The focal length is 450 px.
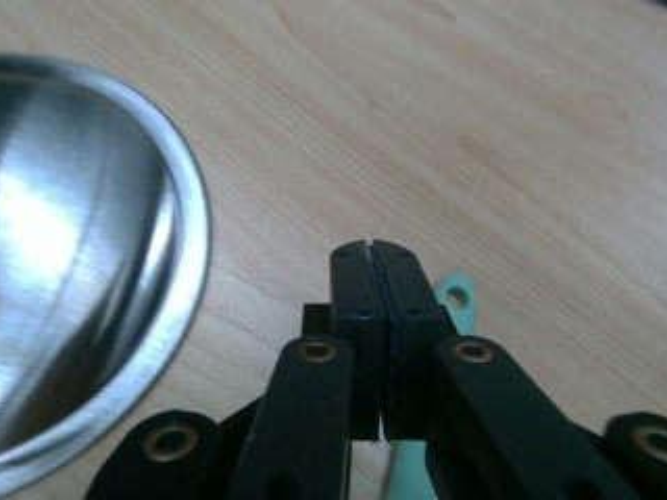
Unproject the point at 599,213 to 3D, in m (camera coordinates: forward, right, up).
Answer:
(0.166, 0.097, 0.013)

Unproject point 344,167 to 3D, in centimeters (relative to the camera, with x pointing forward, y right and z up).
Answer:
(16.1, 0.4, 2.9)

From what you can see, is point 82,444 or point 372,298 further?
point 82,444

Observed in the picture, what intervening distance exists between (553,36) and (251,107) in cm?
13.8

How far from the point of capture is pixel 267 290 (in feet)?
0.463

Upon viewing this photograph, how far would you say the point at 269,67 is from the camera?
175mm

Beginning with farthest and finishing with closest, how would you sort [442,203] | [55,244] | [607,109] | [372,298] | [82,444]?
1. [607,109]
2. [442,203]
3. [55,244]
4. [82,444]
5. [372,298]

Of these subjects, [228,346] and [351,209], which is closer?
[228,346]

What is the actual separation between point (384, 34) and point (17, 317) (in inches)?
6.60

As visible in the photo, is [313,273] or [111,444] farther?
[313,273]

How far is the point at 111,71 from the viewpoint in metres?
0.166

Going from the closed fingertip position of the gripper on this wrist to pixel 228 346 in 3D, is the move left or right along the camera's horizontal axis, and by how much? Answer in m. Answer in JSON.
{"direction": "left", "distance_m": 0.039}

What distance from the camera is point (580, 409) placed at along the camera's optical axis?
137 mm

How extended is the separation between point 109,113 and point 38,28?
0.054 metres

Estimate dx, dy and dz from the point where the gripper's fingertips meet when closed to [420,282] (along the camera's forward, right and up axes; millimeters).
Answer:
(-24, 9, 2)

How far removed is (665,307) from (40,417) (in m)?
0.196

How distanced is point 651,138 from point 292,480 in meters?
0.202

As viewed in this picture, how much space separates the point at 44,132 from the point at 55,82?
0.81 inches

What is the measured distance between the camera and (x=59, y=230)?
139 millimetres

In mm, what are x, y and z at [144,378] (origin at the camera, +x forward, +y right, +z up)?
(125, -53, -36)

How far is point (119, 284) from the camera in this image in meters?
0.135

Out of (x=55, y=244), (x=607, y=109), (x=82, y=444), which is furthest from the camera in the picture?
(x=607, y=109)

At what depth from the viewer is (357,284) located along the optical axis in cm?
8.9

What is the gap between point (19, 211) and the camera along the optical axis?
140 millimetres

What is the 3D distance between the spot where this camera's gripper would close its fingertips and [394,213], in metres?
0.051

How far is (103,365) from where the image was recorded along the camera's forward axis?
125 mm

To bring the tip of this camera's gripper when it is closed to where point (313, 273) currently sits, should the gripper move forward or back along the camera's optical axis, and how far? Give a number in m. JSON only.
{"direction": "forward", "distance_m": 0.032}
